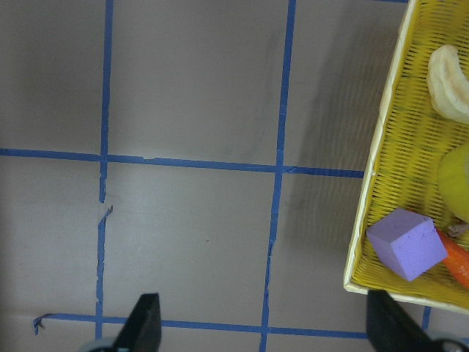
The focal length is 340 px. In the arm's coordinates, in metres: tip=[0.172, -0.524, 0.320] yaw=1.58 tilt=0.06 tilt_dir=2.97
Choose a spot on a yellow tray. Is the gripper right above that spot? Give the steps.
Yellow tray: at (412, 137)
Spot straight below the gripper: (244, 207)
Error right in the picture: about 0.234 m
Error up in the picture: about 0.092 m
Picture right, in the arm's axes = (cos(yaw), sin(yaw)) = (cos(1.58), sin(1.58)) = (-0.009, 1.000)
Picture up, in the arm's axes = (-sin(yaw), cos(yaw)) = (-1.000, -0.009)
Move = error right * picture right + error up * picture up = 0.234 * (-0.009, 1.000) + 0.092 * (-1.000, -0.009) = (-0.094, 0.233) m
New position = tip + move = (0.172, -0.524) + (-0.094, 0.233) = (0.078, -0.291) m
Distance to move = sqrt((-0.094)^2 + 0.233^2) = 0.251 m
Lined up (within 0.02 m)? 0.251 >= 0.02, so no
